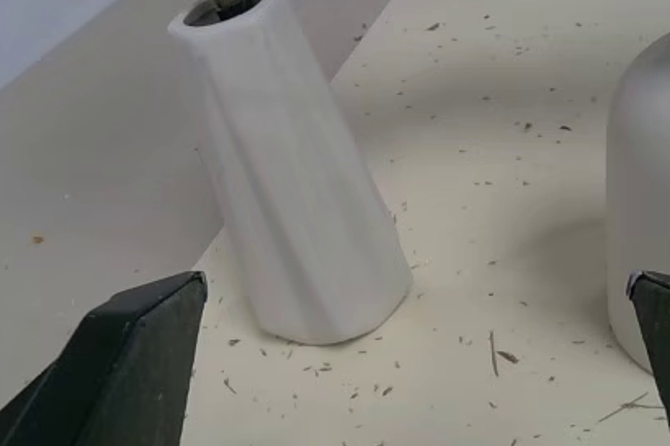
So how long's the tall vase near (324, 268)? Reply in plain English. It's about 121 millimetres long.
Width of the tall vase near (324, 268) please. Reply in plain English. 51 millimetres, roughly.
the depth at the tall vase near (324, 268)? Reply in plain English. Maybe 233 millimetres.
